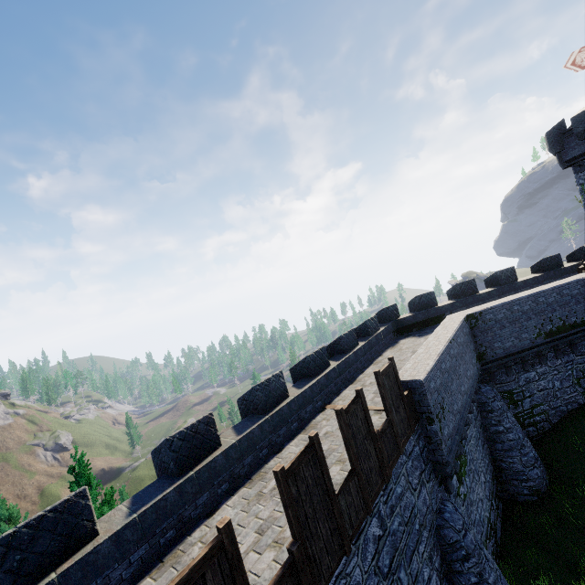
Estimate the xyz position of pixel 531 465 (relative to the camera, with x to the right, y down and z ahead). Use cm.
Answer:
(1100, 797, 1346)

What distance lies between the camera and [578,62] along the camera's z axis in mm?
19781

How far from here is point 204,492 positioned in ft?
23.3

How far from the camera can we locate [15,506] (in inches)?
1211

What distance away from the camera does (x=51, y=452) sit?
75250mm

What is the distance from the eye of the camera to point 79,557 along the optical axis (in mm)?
5230

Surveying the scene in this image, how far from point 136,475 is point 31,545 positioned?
8167 cm

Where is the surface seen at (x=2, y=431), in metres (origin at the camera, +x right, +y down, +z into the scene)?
(-73.30, 35.21, 73.88)

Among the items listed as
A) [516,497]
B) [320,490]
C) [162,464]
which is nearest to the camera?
[320,490]

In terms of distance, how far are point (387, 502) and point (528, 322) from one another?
13.6 meters

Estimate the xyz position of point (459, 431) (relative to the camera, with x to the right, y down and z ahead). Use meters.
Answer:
(5.57, 4.66, 9.77)

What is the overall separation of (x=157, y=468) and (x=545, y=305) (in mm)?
18747

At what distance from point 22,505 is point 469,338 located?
301 ft

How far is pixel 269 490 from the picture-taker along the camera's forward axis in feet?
23.8

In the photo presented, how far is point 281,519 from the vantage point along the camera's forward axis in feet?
20.2

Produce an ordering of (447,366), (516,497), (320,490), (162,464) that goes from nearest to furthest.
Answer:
(320,490)
(162,464)
(447,366)
(516,497)

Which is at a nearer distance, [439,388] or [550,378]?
[439,388]

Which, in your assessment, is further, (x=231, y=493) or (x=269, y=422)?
(x=269, y=422)

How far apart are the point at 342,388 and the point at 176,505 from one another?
7.55 meters

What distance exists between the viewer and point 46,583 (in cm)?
484

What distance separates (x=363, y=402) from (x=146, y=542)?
210 inches

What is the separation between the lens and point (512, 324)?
1504cm

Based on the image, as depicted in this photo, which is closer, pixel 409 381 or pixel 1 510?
pixel 409 381
